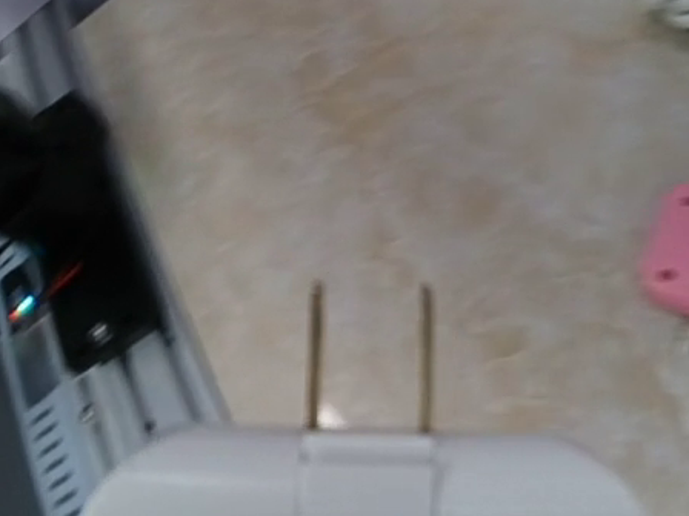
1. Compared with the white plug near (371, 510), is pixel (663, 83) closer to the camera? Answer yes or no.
no
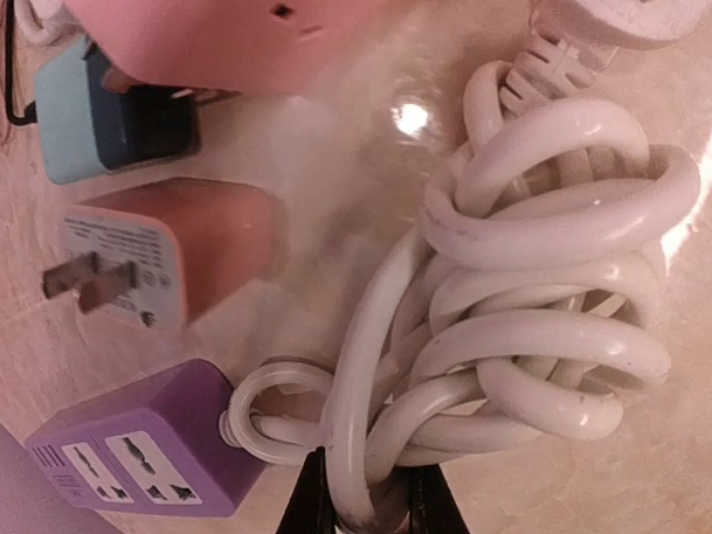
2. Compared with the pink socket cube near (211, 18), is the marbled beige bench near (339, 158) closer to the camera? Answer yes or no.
no
